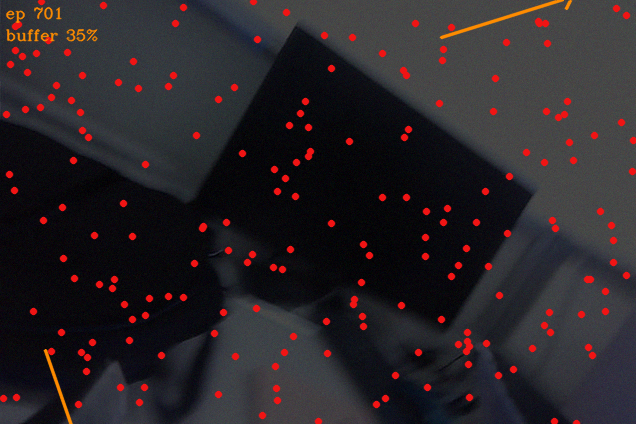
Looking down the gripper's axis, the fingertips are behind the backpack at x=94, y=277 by 256 millimeters.
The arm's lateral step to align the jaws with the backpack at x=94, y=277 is 212 millimeters to the left.
